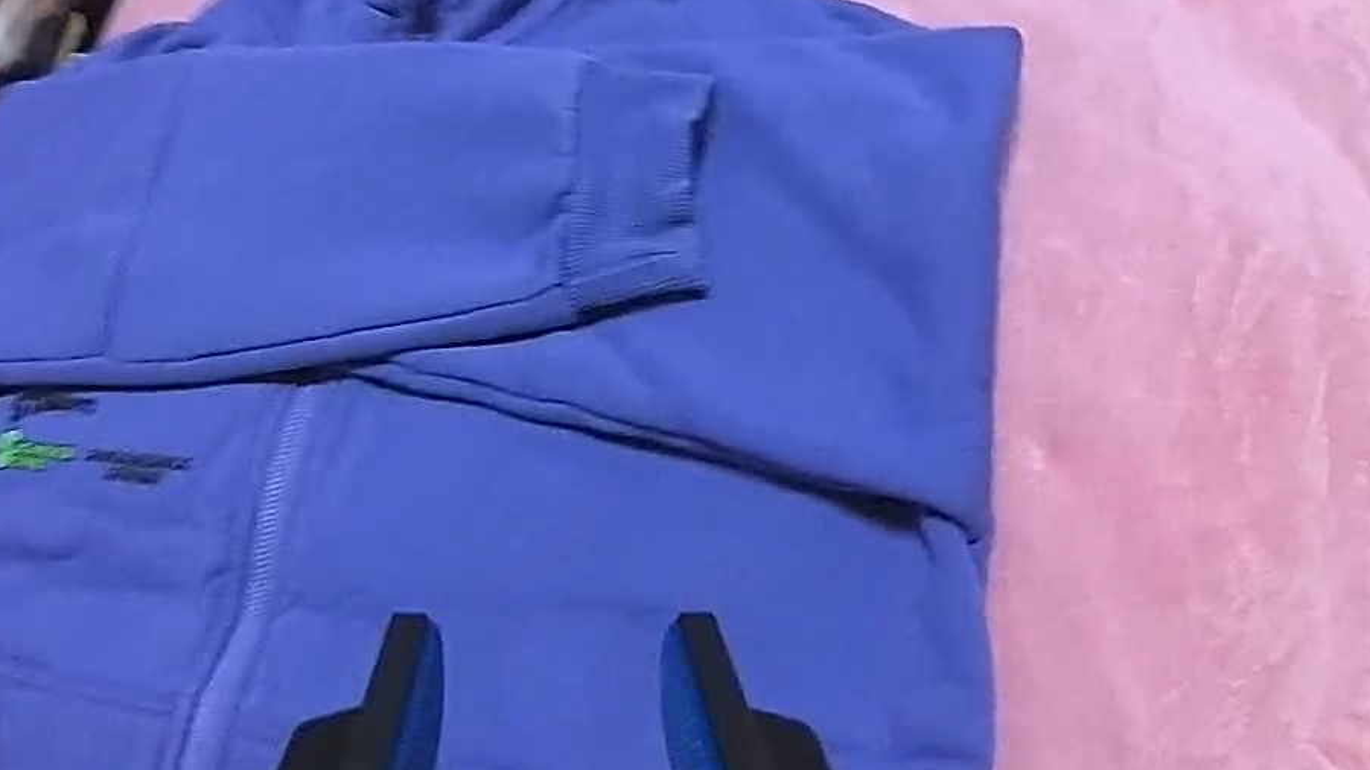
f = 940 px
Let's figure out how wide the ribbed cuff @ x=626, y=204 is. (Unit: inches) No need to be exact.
About 2in.
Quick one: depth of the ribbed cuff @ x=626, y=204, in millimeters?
About 329mm.
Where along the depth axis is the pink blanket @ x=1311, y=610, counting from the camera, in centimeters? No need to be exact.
About 22cm.
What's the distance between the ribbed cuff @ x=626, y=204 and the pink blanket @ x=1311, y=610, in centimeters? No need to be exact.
About 28cm.
